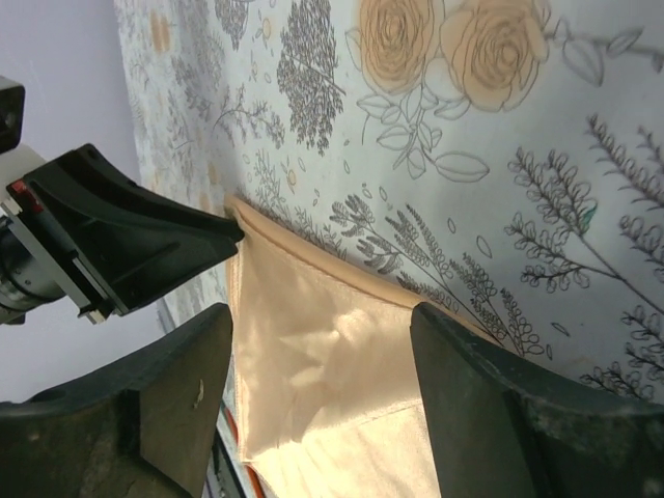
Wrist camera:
**Question:** Work out which of the surface at <102, 298> and the surface at <150, 90> is closer to the camera.
**Answer:** the surface at <102, 298>

**Question:** Compute the depth difference, the surface at <68, 261> minus the surface at <534, 57>.
**Answer:** 16.6 centimeters

**Question:** What distance is the surface at <358, 302> from the camera at?
**Answer:** 19.1 centimeters

**Question:** From the camera's point of view, is the surface at <29, 176> more than 40 centimeters away? True or false?
**Answer:** false

**Question:** Depth to the surface at <67, 257>, please.
**Answer:** 26.8 centimeters

